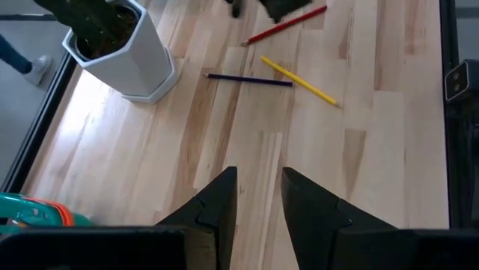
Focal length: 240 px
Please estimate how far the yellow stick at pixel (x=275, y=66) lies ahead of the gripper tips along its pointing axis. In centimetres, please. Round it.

The yellow stick at pixel (x=275, y=66): 36 centimetres.

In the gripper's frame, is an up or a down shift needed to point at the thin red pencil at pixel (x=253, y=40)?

Go up.

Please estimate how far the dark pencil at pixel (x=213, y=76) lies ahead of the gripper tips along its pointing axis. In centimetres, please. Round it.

The dark pencil at pixel (x=213, y=76): 38 centimetres.

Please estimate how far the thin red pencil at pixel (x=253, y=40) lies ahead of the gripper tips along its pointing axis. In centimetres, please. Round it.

The thin red pencil at pixel (x=253, y=40): 41 centimetres.

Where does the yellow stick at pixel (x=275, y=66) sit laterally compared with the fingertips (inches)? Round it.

About 2 inches to the right.

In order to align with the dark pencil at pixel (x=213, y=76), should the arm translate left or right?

Left!

